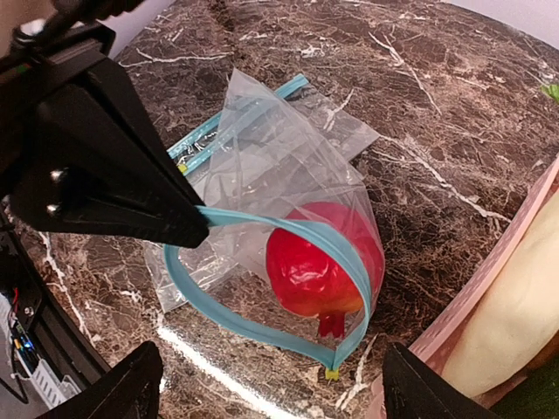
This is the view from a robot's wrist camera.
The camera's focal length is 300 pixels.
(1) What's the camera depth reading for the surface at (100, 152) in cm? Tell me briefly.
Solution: The distance from the camera to the surface at (100, 152) is 8.3 cm.
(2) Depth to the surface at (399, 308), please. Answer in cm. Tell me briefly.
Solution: Relative to the camera, the surface at (399, 308) sits at a depth of 22.8 cm.
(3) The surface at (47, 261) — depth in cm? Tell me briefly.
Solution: From the lens, the surface at (47, 261) is about 33.6 cm away.
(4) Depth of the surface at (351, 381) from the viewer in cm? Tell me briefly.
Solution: Along the camera's viewing axis, the surface at (351, 381) is 21.4 cm out.
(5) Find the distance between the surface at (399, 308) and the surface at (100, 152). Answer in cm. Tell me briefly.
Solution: The straight-line distance between the surface at (399, 308) and the surface at (100, 152) is 24.0 cm.
